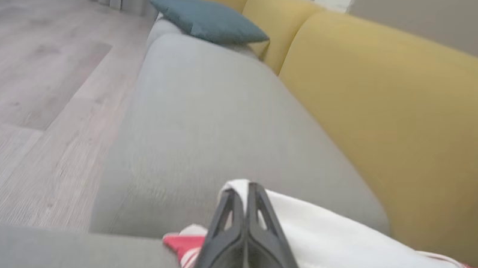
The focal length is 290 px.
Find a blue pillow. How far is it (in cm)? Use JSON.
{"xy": [207, 20], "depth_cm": 136.9}
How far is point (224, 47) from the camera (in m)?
1.427
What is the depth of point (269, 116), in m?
0.759
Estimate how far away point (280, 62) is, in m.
1.482
